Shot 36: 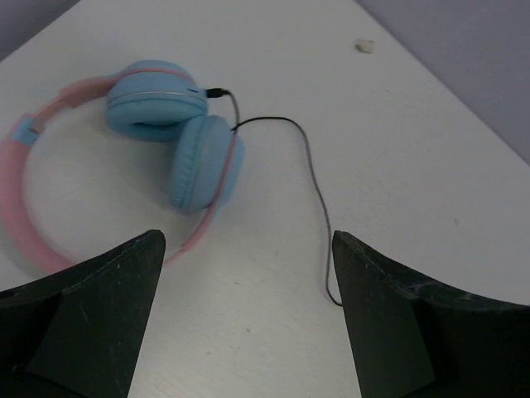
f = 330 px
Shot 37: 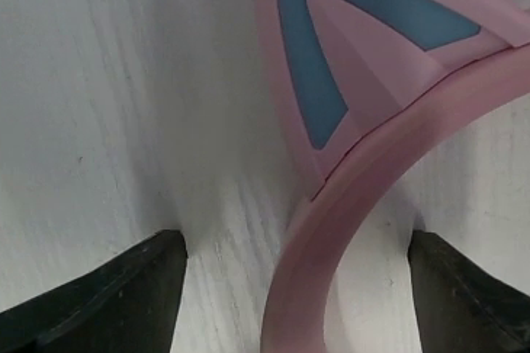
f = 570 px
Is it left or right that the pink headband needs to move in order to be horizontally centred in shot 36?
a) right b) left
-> a
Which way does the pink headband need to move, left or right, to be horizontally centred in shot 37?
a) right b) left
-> b
